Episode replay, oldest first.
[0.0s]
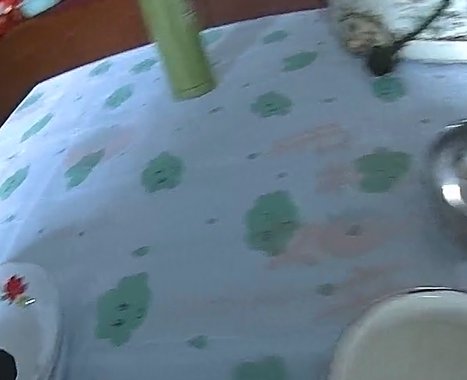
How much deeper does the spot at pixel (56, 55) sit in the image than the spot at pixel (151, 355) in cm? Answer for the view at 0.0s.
212.5 centimeters.

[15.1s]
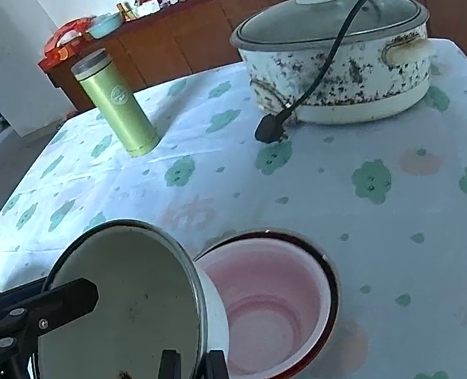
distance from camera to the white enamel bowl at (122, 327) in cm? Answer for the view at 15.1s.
16.4 centimeters.

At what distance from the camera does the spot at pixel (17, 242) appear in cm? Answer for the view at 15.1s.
52.8 centimeters.

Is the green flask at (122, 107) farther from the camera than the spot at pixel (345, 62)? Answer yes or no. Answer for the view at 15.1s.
Yes.

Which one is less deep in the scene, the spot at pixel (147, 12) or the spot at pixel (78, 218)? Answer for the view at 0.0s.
The spot at pixel (78, 218).

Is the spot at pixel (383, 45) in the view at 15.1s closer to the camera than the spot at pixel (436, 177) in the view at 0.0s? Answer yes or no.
No.

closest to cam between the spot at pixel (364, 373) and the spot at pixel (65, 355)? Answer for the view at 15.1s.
The spot at pixel (65, 355).

